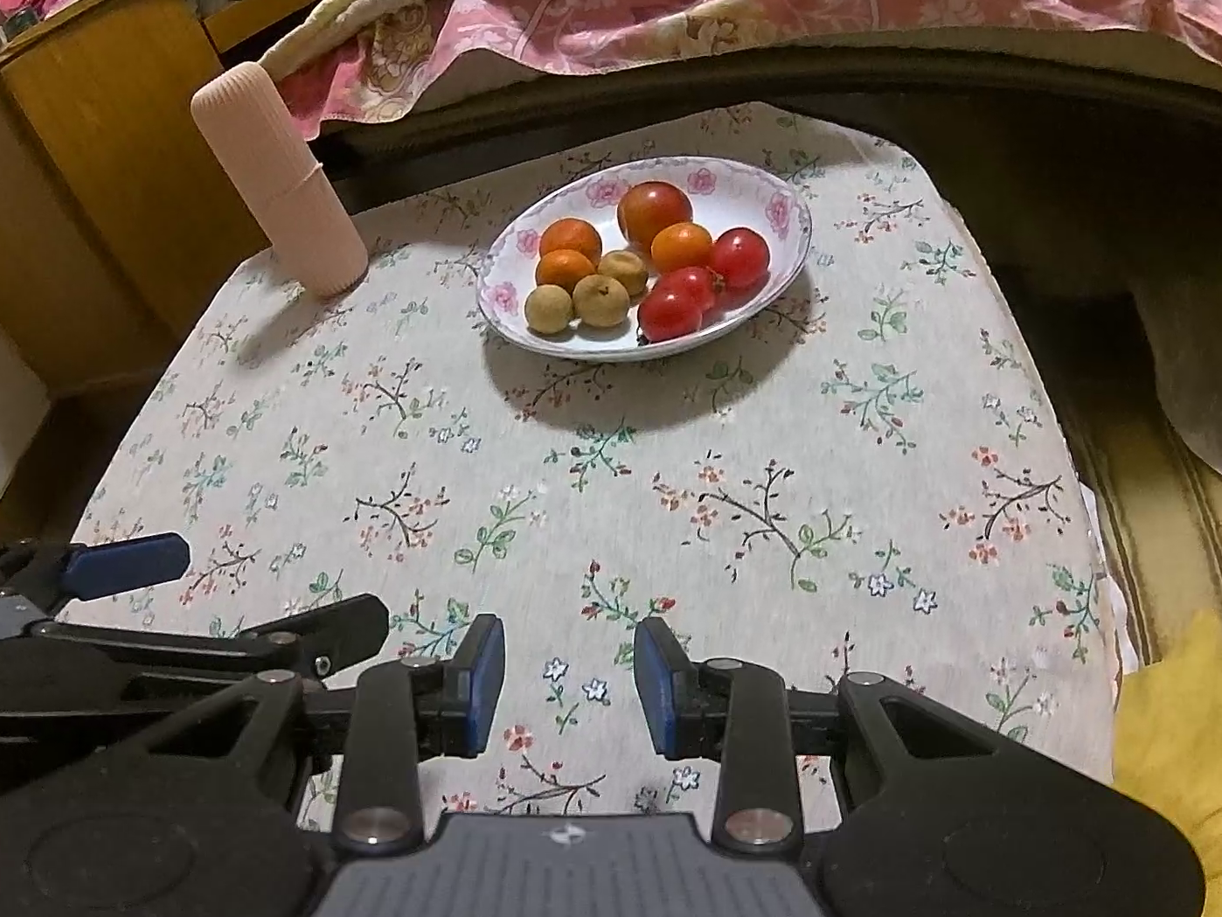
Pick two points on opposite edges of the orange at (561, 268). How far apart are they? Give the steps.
True size ≈ 2.8 cm
Edges: (538, 263), (590, 275)
Size in the image = √((590 − 538)² + (275 − 263)²) = 53 px
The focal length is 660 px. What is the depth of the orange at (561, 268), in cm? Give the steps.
Depth = focal length × true size ÷ size in the image = 660 × 2.8 ÷ 53 = 34.9 cm
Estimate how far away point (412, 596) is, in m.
0.28
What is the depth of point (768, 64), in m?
0.36
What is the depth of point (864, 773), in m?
0.07
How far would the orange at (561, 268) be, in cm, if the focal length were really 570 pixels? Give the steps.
Depth = focal length × true size ÷ size in the image = 570 × 2.8 ÷ 53 = 30.1 cm
